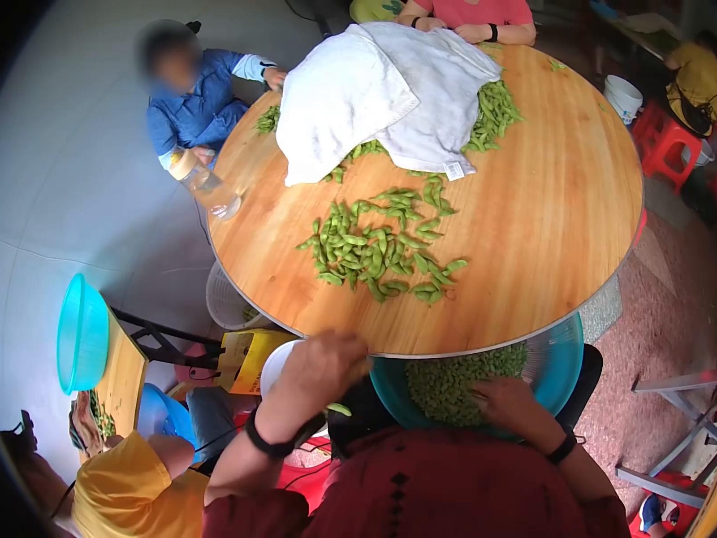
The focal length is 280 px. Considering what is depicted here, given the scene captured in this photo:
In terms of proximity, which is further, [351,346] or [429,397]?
[429,397]

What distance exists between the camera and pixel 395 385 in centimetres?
51.9

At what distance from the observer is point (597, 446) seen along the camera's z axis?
0.64m

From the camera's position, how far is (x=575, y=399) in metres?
0.42

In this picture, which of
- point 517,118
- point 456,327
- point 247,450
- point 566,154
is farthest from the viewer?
point 517,118

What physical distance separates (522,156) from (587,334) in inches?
36.74

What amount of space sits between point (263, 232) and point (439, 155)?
14.25 inches

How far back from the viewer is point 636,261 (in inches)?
33.27

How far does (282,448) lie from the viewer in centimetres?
26.1

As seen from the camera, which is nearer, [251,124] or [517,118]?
[517,118]

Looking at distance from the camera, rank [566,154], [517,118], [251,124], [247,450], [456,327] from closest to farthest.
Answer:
[247,450]
[456,327]
[566,154]
[517,118]
[251,124]

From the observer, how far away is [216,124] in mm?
857

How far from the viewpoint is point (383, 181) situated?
491 mm

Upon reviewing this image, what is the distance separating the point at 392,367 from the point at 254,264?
0.35m

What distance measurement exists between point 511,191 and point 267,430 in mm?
498

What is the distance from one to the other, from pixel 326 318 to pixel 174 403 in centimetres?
63.5

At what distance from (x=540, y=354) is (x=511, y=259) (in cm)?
28.6

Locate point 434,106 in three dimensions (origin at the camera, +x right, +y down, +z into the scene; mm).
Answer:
(126, -281, 403)

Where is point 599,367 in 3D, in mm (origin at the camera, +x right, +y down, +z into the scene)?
(542, 232, 420)

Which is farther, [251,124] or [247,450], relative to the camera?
[251,124]

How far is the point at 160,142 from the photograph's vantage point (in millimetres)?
762

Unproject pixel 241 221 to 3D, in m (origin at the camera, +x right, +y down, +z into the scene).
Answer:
(-0.255, -0.102, 0.555)

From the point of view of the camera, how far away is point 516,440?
25.7cm
